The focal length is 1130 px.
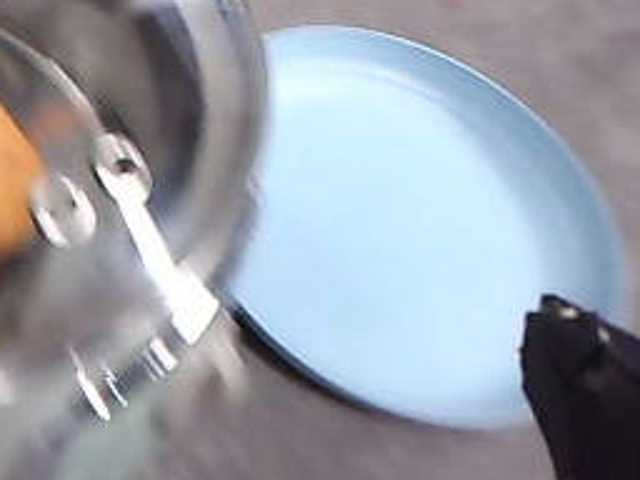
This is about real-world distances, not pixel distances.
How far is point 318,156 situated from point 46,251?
0.19m

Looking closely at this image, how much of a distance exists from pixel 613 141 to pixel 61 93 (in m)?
0.31

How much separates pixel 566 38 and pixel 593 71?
0.082 feet

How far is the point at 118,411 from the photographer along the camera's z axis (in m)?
0.32

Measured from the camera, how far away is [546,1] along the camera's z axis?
0.66 m

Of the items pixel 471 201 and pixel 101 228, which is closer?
pixel 101 228

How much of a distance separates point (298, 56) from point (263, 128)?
0.20 metres

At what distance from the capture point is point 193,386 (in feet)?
1.13

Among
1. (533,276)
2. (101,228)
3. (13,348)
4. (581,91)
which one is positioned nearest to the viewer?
(13,348)

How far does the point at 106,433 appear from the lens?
0.32 m

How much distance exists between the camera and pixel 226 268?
0.34 meters

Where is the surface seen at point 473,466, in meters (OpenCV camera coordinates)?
(0.012, 0.018, 0.097)

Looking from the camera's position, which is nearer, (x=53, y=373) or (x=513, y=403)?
(x=53, y=373)

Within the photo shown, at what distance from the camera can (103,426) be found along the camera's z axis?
0.32 metres

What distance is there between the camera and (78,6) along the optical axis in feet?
1.32

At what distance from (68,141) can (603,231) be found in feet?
0.84

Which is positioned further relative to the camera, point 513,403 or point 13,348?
point 513,403

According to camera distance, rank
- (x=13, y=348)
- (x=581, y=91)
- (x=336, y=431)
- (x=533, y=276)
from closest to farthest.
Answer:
(x=13, y=348), (x=336, y=431), (x=533, y=276), (x=581, y=91)

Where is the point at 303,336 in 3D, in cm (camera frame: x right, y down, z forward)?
(-0.7, 3.8, 46.7)

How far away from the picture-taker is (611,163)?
601 millimetres

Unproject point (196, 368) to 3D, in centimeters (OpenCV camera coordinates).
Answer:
(-3.6, 3.8, 33.9)

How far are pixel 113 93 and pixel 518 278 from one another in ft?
0.69

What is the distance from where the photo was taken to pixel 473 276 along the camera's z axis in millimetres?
519
